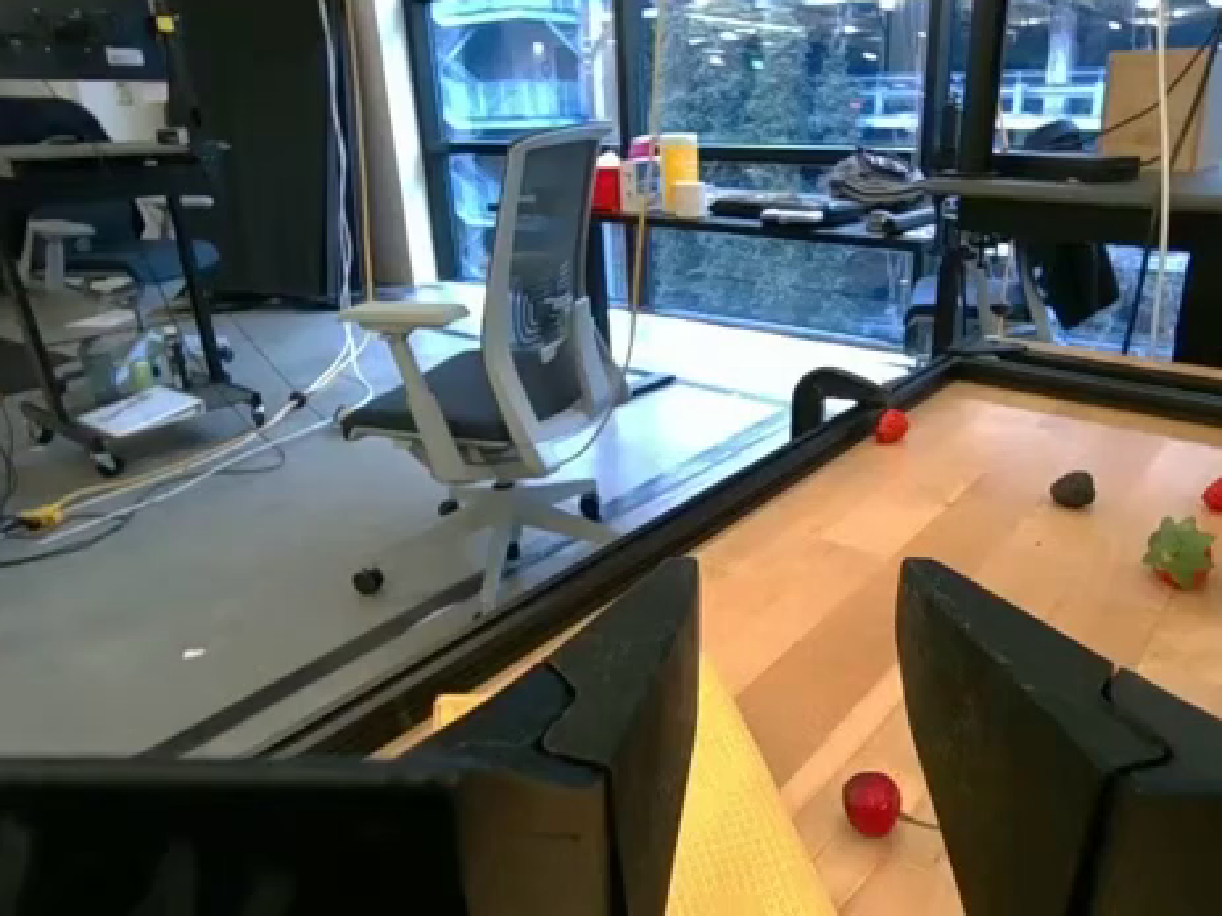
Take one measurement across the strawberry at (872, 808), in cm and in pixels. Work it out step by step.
Actual size ≈ 2.3 cm
Edge pixels: (872, 772), (872, 838)
Apparent size = 838 - 772 = 66 px
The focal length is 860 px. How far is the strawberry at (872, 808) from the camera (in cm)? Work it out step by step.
Distance from the camera = focal length × actual size / apparent size = 860 × 2.3 / 66 = 30.0 cm
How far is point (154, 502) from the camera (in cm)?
252.8
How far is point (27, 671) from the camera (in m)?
1.773
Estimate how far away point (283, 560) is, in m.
2.208
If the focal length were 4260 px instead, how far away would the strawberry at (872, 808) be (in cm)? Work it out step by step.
Distance from the camera = focal length × actual size / apparent size = 4260 × 2.3 / 66 = 148.5 cm
